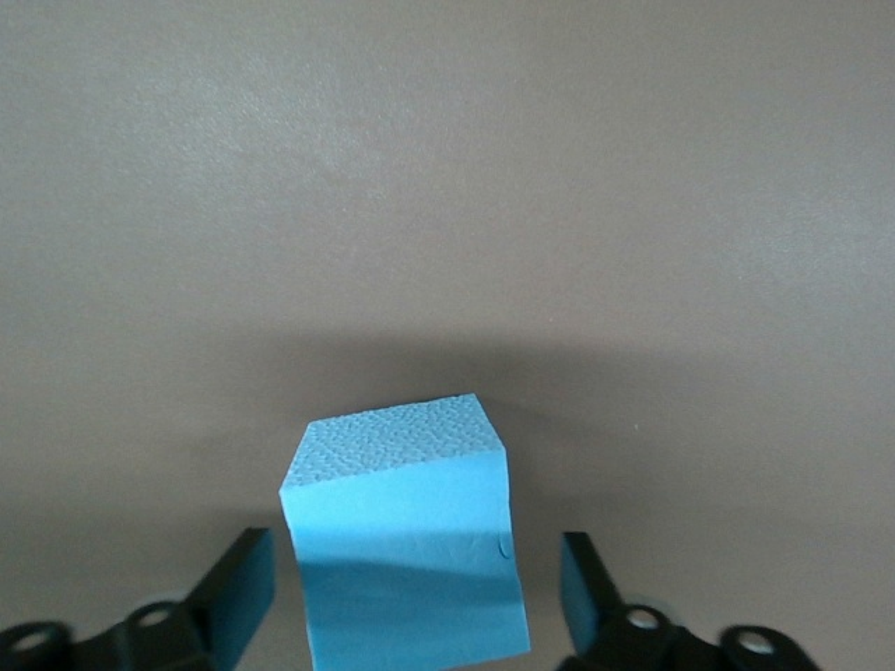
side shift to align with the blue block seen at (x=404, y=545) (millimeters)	left: 2
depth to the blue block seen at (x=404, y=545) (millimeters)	139
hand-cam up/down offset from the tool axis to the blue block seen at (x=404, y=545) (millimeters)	up: 12
